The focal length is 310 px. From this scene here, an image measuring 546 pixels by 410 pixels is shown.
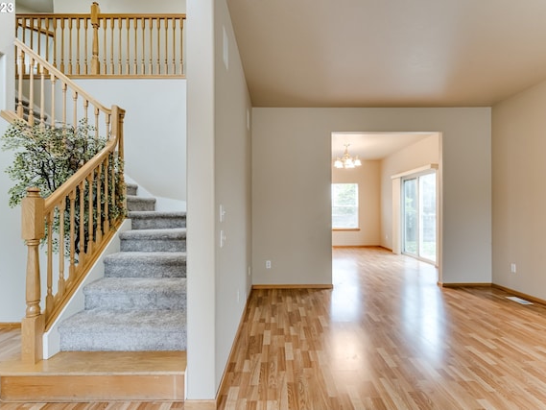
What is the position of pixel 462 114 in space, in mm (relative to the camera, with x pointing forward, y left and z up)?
(4554, -2830, 1343)

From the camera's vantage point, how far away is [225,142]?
2216 mm

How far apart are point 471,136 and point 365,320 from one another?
3276 millimetres

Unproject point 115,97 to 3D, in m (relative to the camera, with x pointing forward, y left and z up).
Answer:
(4.56, 2.31, 1.58)

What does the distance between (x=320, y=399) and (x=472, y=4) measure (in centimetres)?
291

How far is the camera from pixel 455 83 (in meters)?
3.66

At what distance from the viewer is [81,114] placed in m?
4.54

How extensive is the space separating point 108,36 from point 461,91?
17.9 ft

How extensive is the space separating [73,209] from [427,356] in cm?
288

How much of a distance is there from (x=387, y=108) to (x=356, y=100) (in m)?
0.63

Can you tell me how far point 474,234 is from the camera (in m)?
4.52

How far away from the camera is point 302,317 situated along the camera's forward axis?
10.8 feet

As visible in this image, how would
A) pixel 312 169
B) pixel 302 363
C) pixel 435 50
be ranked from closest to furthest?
pixel 302 363
pixel 435 50
pixel 312 169

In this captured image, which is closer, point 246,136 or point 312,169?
point 246,136

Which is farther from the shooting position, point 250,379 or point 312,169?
point 312,169

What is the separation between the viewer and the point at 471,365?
87.8 inches

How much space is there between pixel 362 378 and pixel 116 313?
1828mm

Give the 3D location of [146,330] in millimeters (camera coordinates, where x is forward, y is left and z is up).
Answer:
(2104, 858, -852)

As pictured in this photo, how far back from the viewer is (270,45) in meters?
2.85

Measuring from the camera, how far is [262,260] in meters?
4.55

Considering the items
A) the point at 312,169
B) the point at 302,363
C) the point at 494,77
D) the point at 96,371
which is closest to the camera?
the point at 96,371

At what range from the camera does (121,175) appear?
9.97 feet

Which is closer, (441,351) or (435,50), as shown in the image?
(441,351)
